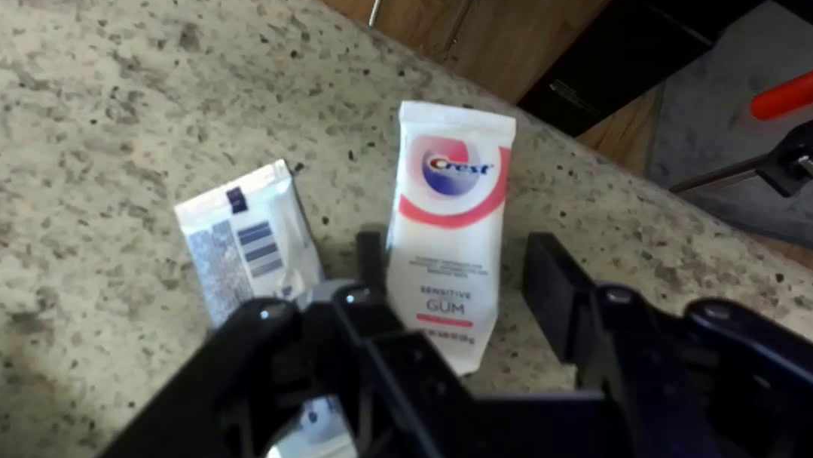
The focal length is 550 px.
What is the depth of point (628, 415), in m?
0.08
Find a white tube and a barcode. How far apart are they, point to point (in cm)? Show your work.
White tube: pixel (456, 139), depth ~ 17.5 cm
Barcode: pixel (258, 244), depth ~ 16.9 cm
Offset across the image ~ 7.0 cm
Depth offset = 17.5 - 16.9 = 0.6 cm
Straight-line distance = sqrt(offset across the image**2 + depth offset**2) = sqrt(7.0**2 + 0.6**2) = 7.0 cm
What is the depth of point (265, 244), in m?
0.17
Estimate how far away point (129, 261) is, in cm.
17.1
